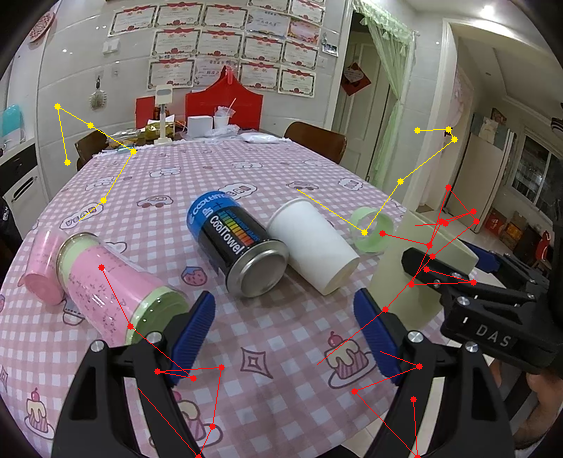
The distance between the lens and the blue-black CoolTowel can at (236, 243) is 17.2 cm.
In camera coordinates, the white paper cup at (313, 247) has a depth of 20.2 cm.
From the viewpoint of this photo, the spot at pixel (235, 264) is 16.4 cm away.
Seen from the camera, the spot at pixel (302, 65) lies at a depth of 113.5 cm.
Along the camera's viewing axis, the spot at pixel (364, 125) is 202.3 cm out.
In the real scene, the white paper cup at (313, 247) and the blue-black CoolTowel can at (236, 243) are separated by 7.3 cm, point to point.
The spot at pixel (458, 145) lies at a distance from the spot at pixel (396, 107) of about 139.2 cm.
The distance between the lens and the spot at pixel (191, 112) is 91.2 cm.
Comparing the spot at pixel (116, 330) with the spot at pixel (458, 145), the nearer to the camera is the spot at pixel (116, 330).
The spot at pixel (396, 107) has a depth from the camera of 168.6 cm.
